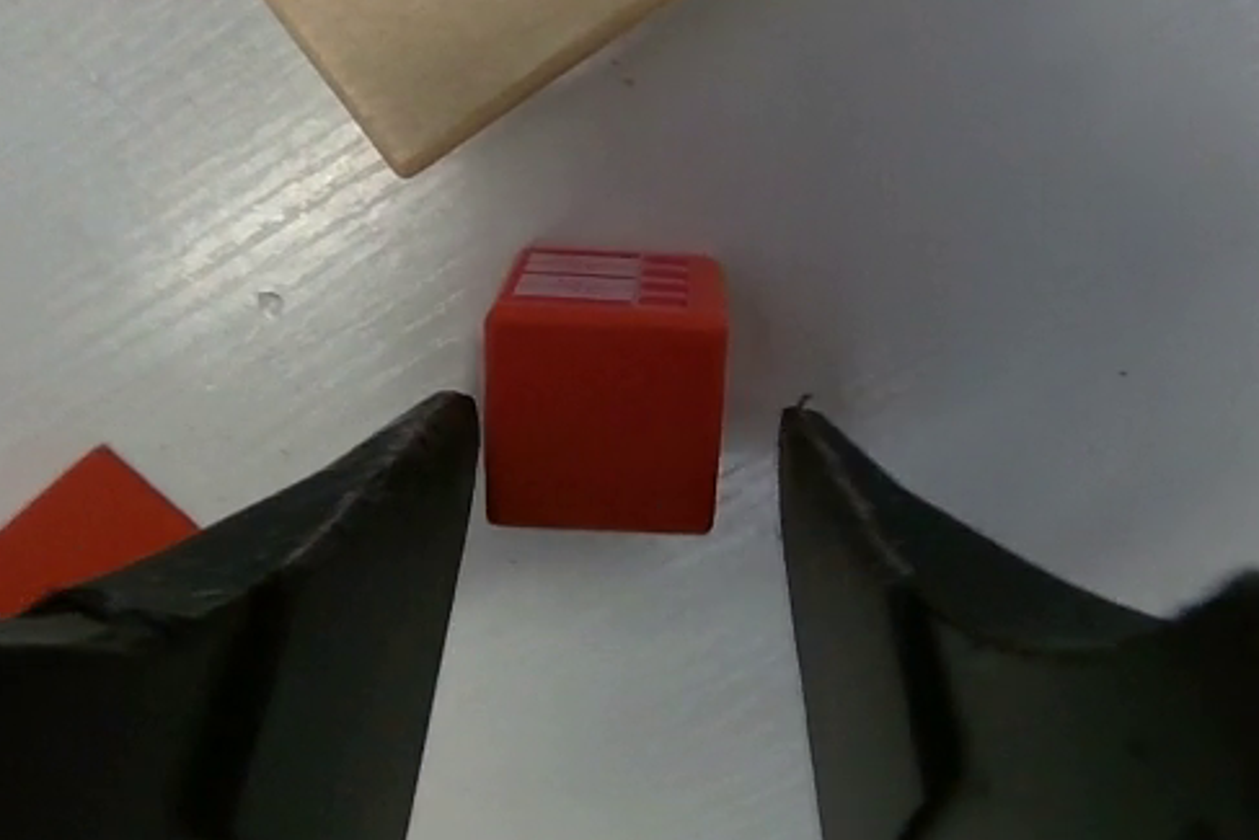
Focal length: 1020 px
- In the real world, how wide is the red-orange cube at (606, 342)?
(A) 4.6 cm
(B) 2.9 cm
(C) 7.3 cm
- B
- For my depth test, please say which of the red block at (102, 520) and the red-orange cube at (606, 342) is the farther object.
(A) the red block
(B) the red-orange cube
- A
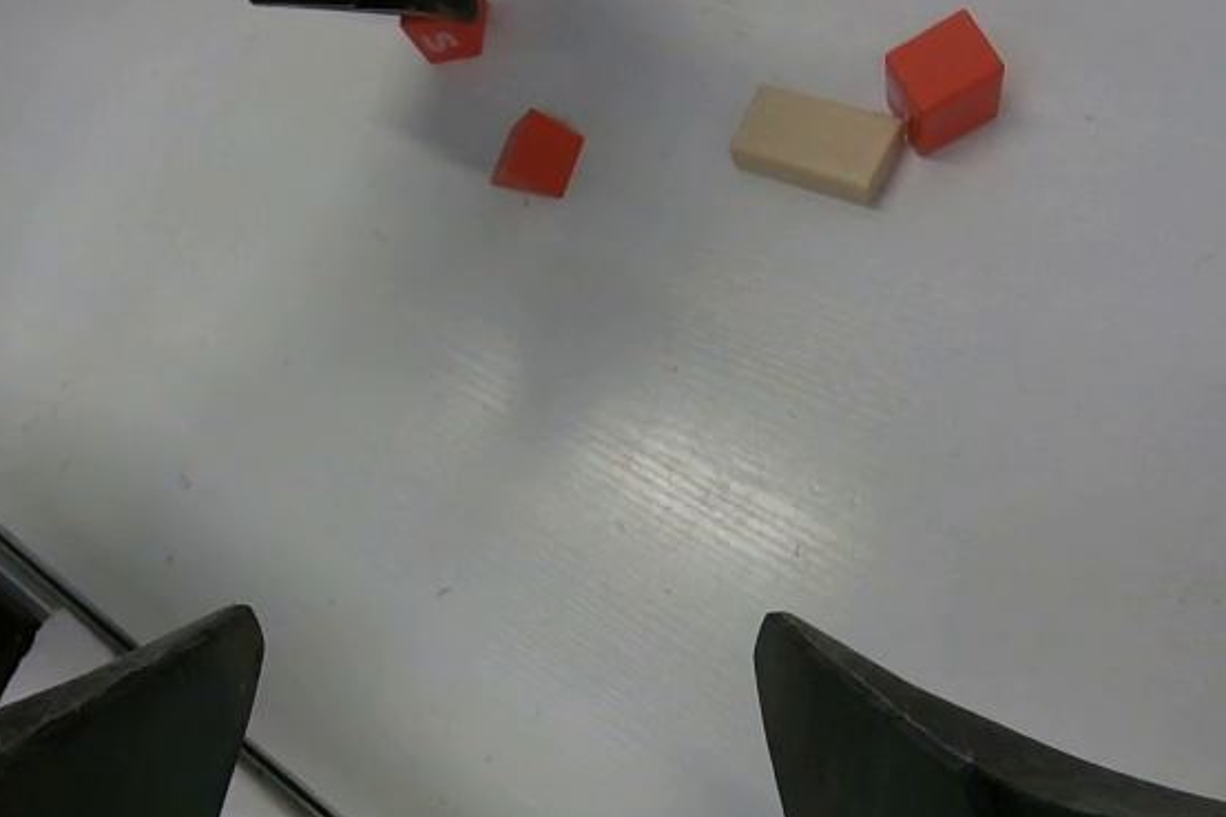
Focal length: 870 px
- In the real world, how wide is the small red block at (545, 147)?
(A) 1.8 cm
(B) 3.1 cm
- B
- For my depth test, please say which of the small red block at (545, 147) and the red-orange cube at (948, 71) is the farther object.
(A) the small red block
(B) the red-orange cube
- A
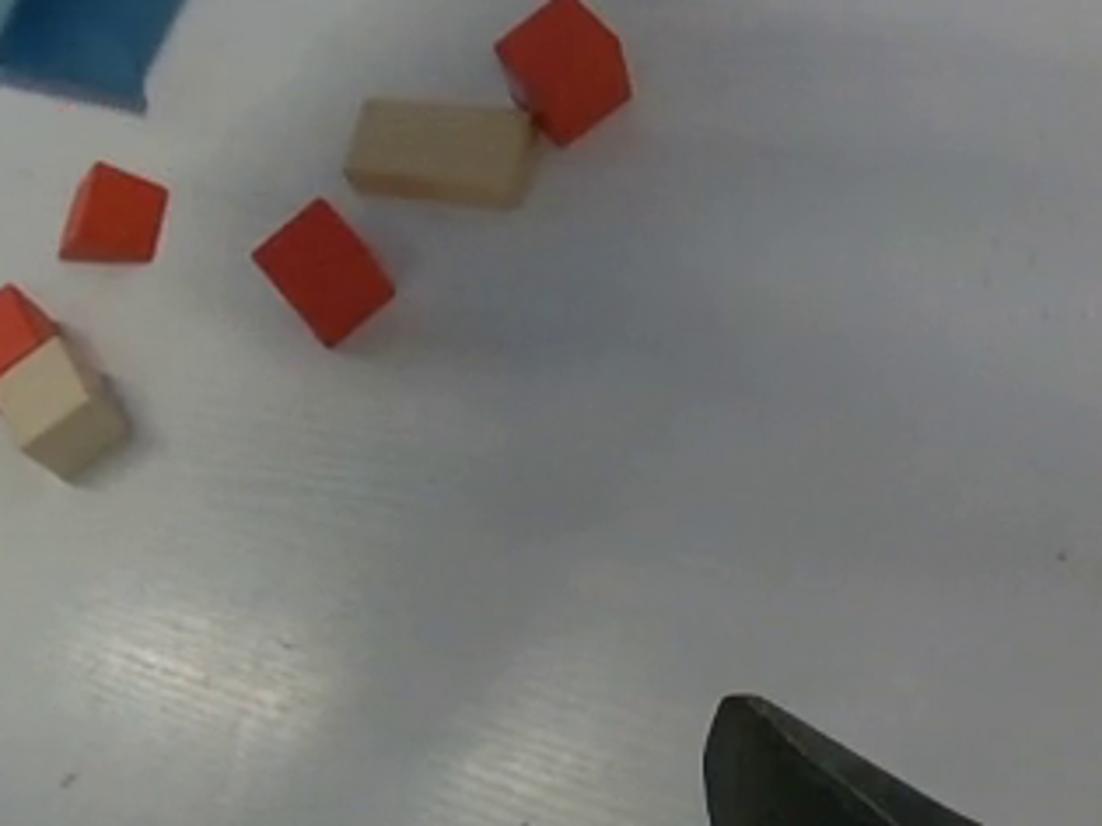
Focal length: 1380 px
- In the real world, how wide is the pale tan cube at (64, 418)?
(A) 1.1 cm
(B) 2.0 cm
(C) 3.4 cm
(D) 0.7 cm
- C
